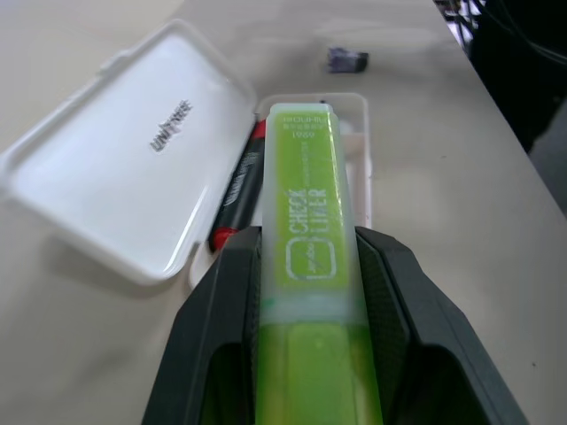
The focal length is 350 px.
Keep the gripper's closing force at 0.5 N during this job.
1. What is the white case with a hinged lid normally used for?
Storing small items
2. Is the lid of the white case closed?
No, the lid is open.
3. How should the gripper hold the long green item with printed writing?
Firmly but gently, without crushing it
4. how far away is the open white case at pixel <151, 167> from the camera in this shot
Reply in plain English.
The camera is 18.5 cm from the open white case at pixel <151, 167>.
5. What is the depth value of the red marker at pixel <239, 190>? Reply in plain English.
I'd say 20.4 cm.
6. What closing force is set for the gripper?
0.5 N
